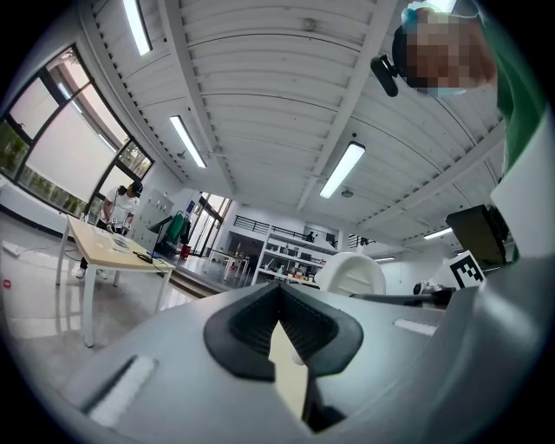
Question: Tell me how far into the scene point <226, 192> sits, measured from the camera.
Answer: approx. 3.75 meters

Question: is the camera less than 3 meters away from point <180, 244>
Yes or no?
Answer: no

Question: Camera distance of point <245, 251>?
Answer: approx. 5.68 meters

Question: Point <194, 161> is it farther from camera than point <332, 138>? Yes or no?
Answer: yes

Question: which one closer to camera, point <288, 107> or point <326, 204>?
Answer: point <288, 107>

